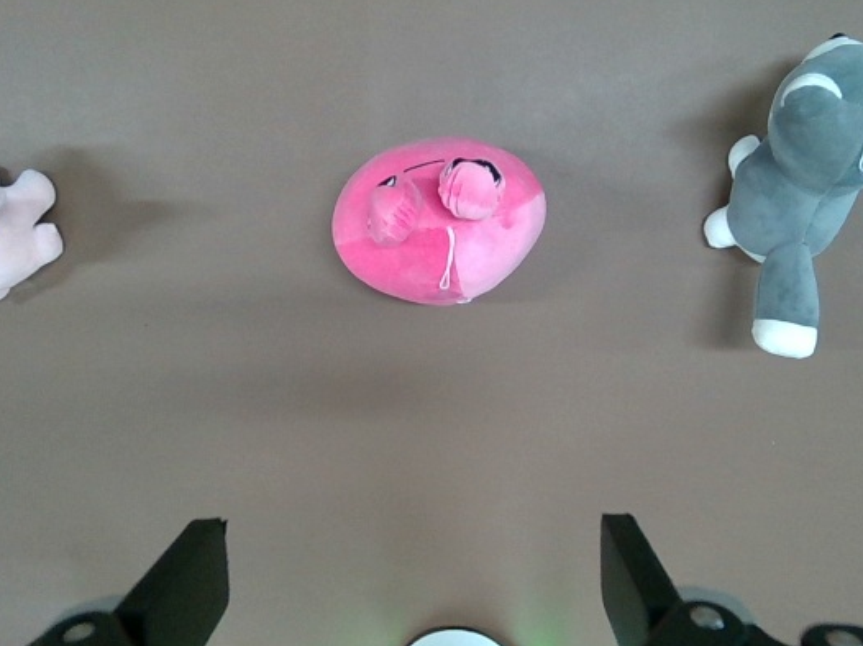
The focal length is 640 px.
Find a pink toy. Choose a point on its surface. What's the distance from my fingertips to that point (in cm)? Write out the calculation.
Where the fingertips would meet: pixel (414, 527), depth ≈ 16.4 cm
Pink toy: pixel (440, 215), depth ≈ 49.5 cm
Ahead = object depth − fingertip depth = 49.5 − 16.4 = 33.1 cm
Right of the fingertips ≈ -0.2 cm
Down from the fingertips ≈ -12.2 cm
Total distance = √(ahead² + right² + down²) = √(33.1² + (-0.2)² + (-12.2)²) = 35.3 cm
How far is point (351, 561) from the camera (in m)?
0.723
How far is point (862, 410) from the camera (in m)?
0.673
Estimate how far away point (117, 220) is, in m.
0.659
